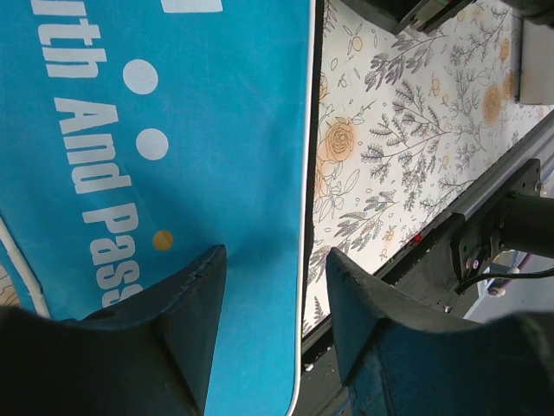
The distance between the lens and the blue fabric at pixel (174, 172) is 133 mm.
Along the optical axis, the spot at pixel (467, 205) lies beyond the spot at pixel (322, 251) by 114 mm.
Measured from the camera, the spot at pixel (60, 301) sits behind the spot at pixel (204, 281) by 20 mm.
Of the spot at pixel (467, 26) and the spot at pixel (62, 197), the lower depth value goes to the spot at pixel (62, 197).
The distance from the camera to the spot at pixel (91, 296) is 132 mm.
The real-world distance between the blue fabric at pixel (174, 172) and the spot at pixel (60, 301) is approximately 66 mm.
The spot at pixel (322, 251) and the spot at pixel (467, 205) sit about 204 mm from each other.
